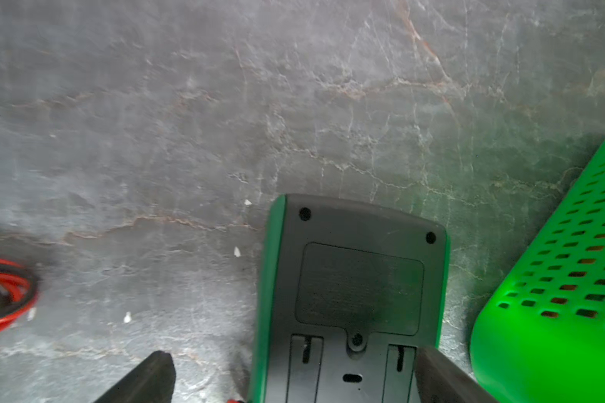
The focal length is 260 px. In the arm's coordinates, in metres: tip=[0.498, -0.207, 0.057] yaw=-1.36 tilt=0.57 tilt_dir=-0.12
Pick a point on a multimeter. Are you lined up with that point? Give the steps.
Multimeter: at (353, 300)
Spot straight below the gripper: (291, 356)
Gap right in the image ≈ 0.027 m
Gap up in the image ≈ 0.020 m
Image right, in the arm's axes = (cos(yaw), sin(yaw)) = (cos(-1.36), sin(-1.36)) = (0.209, -0.978)
Image up, in the arm's axes = (-sin(yaw), cos(yaw)) = (0.978, 0.209)
Move = gap right · image right + gap up · image up = 0.027 · (0.209, -0.978) + 0.020 · (0.978, 0.209) = (0.025, -0.022) m
New position = tip + move = (0.498, -0.207) + (0.025, -0.022) = (0.523, -0.229) m
Distance to move = √(0.025² + (-0.022)²) = 0.033 m
Lined up (within 0.02 m)? 0.033 ≥ 0.02, so no
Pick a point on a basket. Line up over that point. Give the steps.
Basket: at (573, 379)
Spot straight below the gripper: (291, 356)
Gap right in the image ≈ 0.094 m
Gap up in the image ≈ -0.003 m
Image right, in the arm's axes = (cos(yaw), sin(yaw)) = (cos(-1.36), sin(-1.36)) = (0.209, -0.978)
Image up, in the arm's axes = (-sin(yaw), cos(yaw)) = (0.978, 0.209)
Move = gap right · image right + gap up · image up = 0.094 · (0.209, -0.978) + (-0.003) · (0.978, 0.209) = (0.017, -0.093) m
New position = tip + move = (0.498, -0.207) + (0.017, -0.093) = (0.515, -0.300) m
Distance to move = √(0.017² + (-0.093)²) = 0.095 m
Lined up already (within 0.02 m)? 0.095 ≥ 0.02, so no
